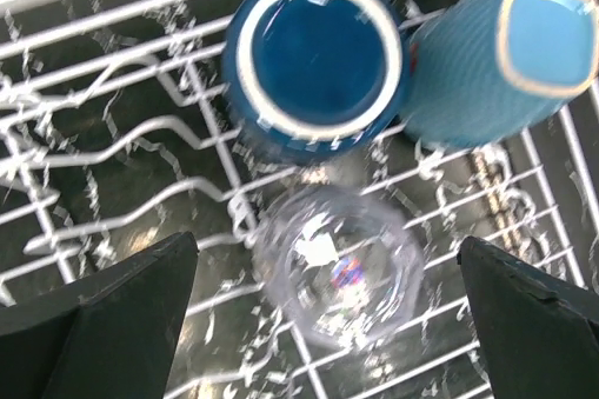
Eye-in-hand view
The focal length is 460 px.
If the light teal cup at <511, 55> must end up exactly halfway across the photo, which way does it travel, right or left?
Answer:
left
Moving the light teal cup at <511, 55> only sideways to close the gap with the dark blue cup at <314, 61>, does it go left or right?
Answer:
left
